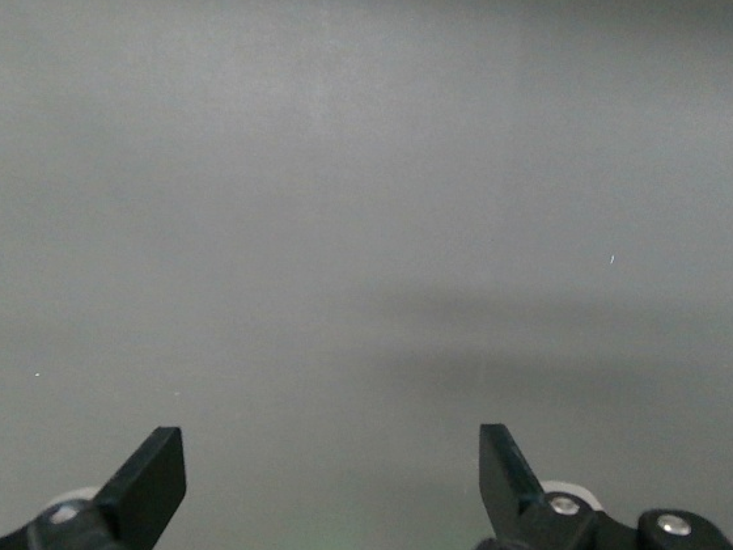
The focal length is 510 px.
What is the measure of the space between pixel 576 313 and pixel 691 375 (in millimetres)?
157

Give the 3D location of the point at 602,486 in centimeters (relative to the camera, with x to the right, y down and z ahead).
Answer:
(29.5, 26.3, 63.3)

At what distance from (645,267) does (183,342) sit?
0.56 meters

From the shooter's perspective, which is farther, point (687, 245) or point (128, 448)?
point (128, 448)

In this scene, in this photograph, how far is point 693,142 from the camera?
540mm

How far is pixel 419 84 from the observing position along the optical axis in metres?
0.55

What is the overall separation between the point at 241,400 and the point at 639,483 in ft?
1.66

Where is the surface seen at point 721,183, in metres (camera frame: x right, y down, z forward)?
(0.388, -0.099, 0.548)

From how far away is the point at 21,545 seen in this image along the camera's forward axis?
4.06 inches

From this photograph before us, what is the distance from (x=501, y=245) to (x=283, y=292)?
0.859ft

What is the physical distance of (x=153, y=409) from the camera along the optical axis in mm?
655

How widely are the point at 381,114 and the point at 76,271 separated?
418 mm

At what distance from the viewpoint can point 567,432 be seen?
62.2 centimetres

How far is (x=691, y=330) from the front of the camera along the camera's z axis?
58.4cm

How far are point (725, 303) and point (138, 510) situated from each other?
2.130 feet

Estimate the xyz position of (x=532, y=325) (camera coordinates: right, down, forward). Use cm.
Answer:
(19.4, 5.9, 59.6)

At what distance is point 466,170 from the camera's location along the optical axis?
1.851 feet

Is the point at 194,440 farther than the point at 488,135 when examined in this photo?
Yes

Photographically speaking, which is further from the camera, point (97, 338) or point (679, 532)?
point (97, 338)

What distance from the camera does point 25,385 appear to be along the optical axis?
66.1cm

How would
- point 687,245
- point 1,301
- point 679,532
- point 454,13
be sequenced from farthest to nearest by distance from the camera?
point 1,301
point 687,245
point 454,13
point 679,532

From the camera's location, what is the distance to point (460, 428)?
63.1 centimetres

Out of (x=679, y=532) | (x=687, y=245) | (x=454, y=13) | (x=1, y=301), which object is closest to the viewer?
(x=679, y=532)
